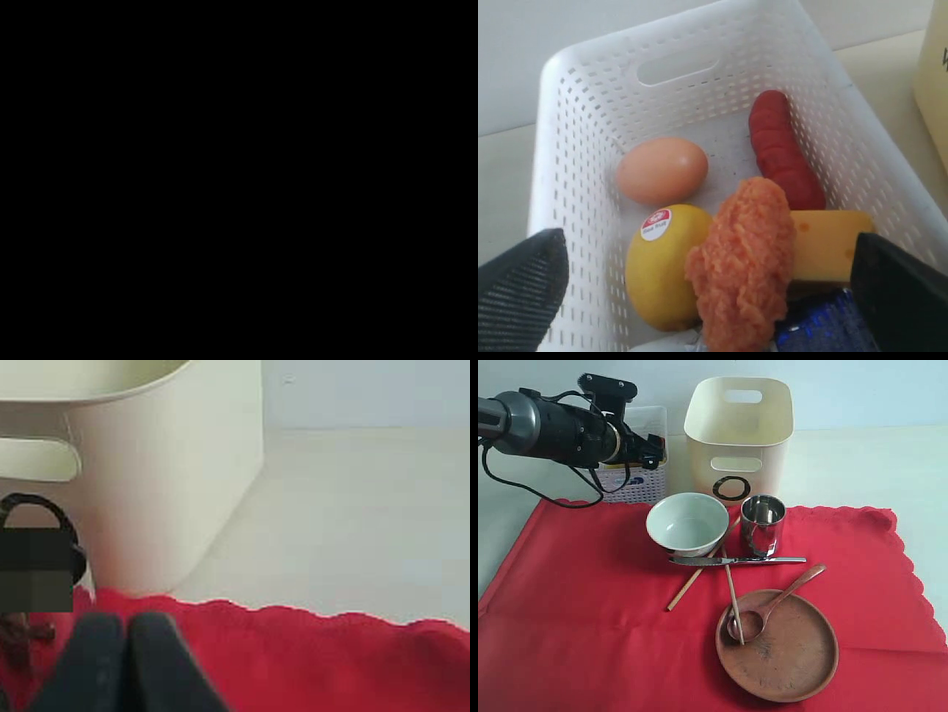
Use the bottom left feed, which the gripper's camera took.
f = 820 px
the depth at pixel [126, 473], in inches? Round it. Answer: I'd say 17in.
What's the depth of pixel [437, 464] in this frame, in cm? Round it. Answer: Close to 63cm.
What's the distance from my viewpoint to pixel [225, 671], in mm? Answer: I'd say 405mm.
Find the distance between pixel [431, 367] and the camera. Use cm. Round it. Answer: Pixel [431, 367] sits about 65cm away.
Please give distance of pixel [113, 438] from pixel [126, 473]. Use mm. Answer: It comes to 24mm.
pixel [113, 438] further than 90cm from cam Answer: No
